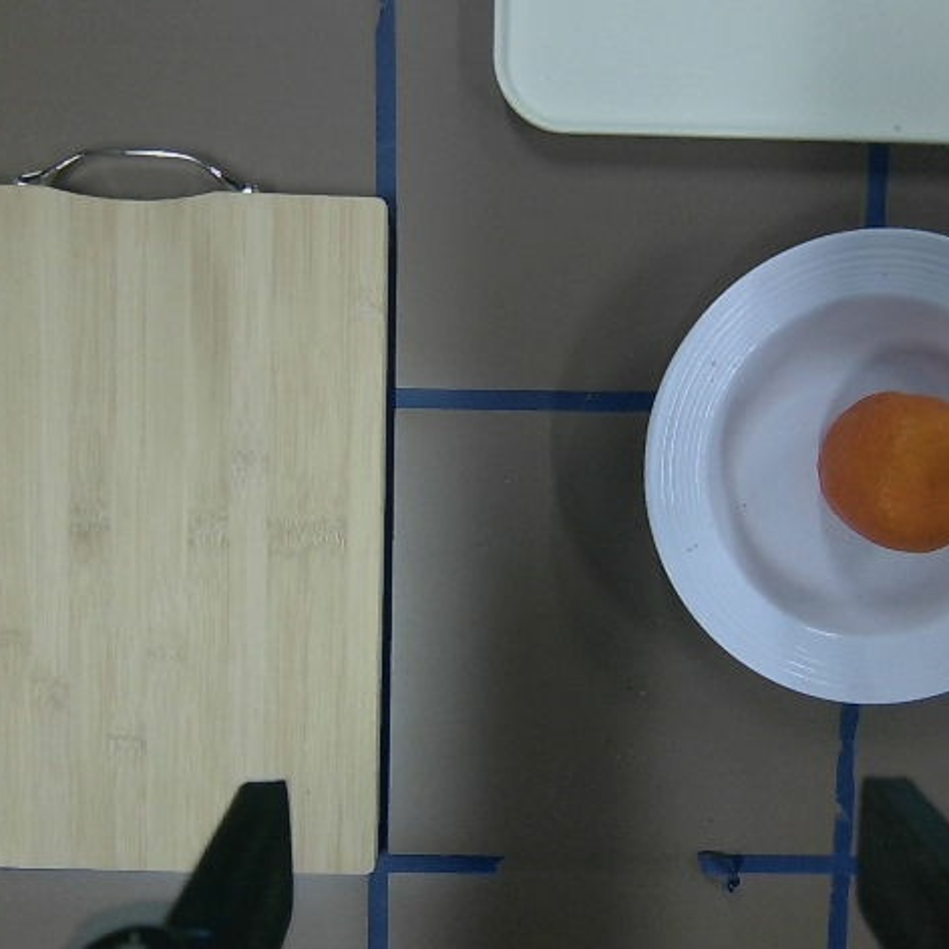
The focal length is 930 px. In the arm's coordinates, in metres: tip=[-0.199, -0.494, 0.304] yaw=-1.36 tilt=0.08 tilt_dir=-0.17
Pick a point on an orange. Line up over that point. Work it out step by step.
Orange: at (911, 467)
Spot straight below the gripper: (505, 563)
Offset right in the image ~ 0.171 m
Offset up in the image ~ 0.047 m
Image right, in the arm's axes = (cos(yaw), sin(yaw)) = (cos(-1.36), sin(-1.36)) = (0.209, -0.978)
Image up, in the arm's axes = (-sin(yaw), cos(yaw)) = (0.978, 0.209)
Move = offset right * image right + offset up * image up = 0.171 * (0.209, -0.978) + 0.047 * (0.978, 0.209) = (0.082, -0.157) m
Goal = tip + move = (-0.199, -0.494) + (0.082, -0.157) = (-0.117, -0.651) m
Length of the move = sqrt(0.082**2 + (-0.157)**2) = 0.177 m
Lined up to begin with (within 0.02 m)? 0.177 >= 0.02, so no
